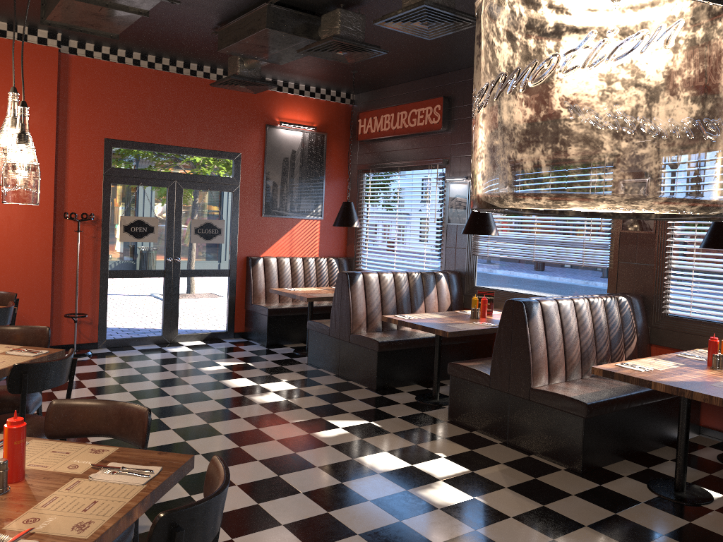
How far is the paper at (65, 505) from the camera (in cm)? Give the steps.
Opposite edges: (5, 528), (143, 486)
Actual size ~ 44.8 cm
Apparent size = sqrt((143 - 5)**2 + (528 - 486)**2) = 144 px
Focal length ~ 630 px
Distance = focal length * actual size / apparent size = 630 * 44.8 / 144 = 196.0 cm
